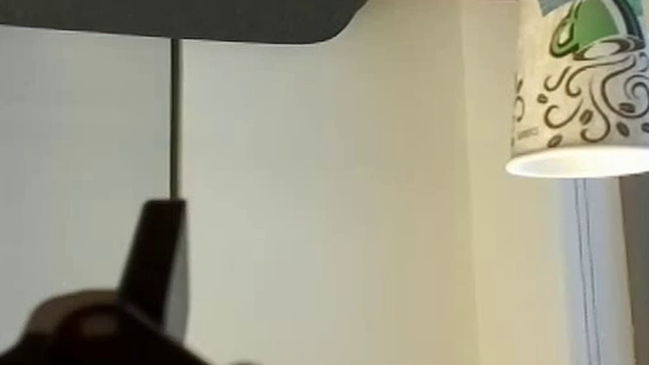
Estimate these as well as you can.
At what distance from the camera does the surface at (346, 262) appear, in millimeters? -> ~1748 millimeters
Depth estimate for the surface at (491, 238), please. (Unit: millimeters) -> ~1816 millimeters
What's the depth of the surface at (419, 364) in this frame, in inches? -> ~69.6 inches
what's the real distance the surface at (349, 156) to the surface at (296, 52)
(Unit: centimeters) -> ~22.4 centimeters
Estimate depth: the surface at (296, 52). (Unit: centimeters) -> ~175.6 centimeters
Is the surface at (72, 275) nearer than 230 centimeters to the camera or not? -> yes
